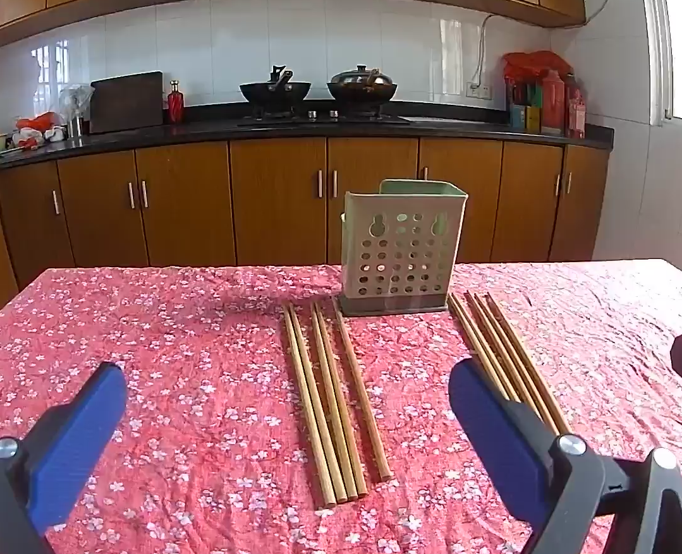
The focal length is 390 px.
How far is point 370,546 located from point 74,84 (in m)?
2.325

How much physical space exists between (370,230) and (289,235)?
119.3 centimetres

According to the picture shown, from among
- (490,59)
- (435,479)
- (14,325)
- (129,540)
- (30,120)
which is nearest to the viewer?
(129,540)

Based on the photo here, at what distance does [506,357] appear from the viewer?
36.5 cm

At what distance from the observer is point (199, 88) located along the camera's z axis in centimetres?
172.0

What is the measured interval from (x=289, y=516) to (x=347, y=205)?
0.289m

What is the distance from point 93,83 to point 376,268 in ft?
6.503

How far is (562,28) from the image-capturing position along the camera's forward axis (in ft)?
5.693

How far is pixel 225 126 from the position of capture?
145.6cm

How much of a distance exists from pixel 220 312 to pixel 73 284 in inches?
9.76

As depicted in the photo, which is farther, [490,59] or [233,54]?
[490,59]

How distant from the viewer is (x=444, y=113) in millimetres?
1984

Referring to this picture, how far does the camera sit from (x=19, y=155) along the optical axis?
127.8 centimetres

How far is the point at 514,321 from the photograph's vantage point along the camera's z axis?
44.0cm

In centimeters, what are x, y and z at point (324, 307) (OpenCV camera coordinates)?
(-1.9, 3.6, 45.8)

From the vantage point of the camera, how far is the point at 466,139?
4.969ft

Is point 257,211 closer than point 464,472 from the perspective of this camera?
No

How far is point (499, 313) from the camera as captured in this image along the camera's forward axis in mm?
451

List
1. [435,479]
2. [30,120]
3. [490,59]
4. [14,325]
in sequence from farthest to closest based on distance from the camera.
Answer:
[490,59] → [30,120] → [14,325] → [435,479]

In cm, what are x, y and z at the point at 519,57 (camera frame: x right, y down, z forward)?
(108.8, -124.1, 182.8)

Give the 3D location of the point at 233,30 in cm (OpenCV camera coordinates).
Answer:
(-51.0, -125.0, 162.8)

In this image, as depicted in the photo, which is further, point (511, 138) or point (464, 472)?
point (511, 138)

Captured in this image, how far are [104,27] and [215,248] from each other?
141.3 centimetres
